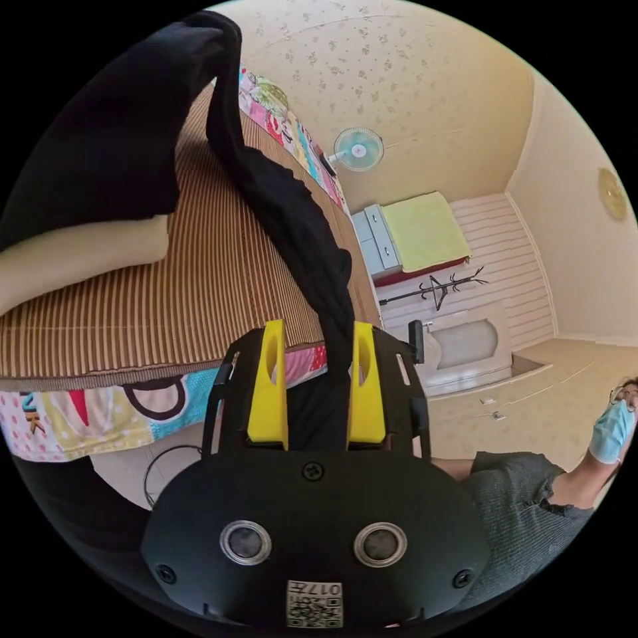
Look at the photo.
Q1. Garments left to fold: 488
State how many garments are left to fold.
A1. There are 488 garments left to fold.

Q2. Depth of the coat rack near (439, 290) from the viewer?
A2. 7.2 ft

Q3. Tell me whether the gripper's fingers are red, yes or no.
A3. No, they're yellow.

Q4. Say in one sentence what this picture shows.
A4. A black gripper with yellow fingers holds dark fabric beside a bed with a brown striped cover, while a person in a face mask is at the right.

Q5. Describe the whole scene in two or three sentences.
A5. This is a fisheye view of a bedroom, with a bed under a brown striped cover and colourful printed bedding along its edges. A black gripper with yellow fingers is at the bottom, and dark clothing stretches from it across the bed. Behind are a fan, a cabinet with a yellow-green cover, a dark coat rack and a white door, with a masked person at the right.

